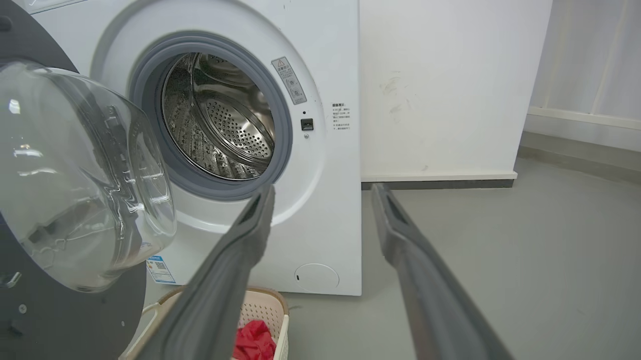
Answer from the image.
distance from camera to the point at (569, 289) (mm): 616
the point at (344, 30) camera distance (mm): 372
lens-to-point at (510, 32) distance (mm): 820
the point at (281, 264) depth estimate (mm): 621
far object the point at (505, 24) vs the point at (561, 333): point at (505, 24)
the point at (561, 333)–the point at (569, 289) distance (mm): 157
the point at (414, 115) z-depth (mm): 979
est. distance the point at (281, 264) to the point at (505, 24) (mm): 1062
